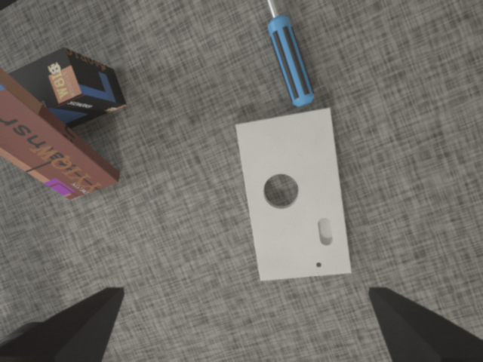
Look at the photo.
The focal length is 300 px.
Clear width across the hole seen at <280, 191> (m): 0.027
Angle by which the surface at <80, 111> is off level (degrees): 90
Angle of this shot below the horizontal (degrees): 79
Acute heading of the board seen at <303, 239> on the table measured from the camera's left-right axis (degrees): 81
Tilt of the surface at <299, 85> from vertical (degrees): 82
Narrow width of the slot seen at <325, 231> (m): 0.010
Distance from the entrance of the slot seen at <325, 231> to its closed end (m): 0.004
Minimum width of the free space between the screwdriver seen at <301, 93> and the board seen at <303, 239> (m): 0.005
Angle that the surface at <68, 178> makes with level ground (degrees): 48
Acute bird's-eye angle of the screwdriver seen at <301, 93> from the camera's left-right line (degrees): 71
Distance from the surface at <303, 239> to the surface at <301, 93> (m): 0.109
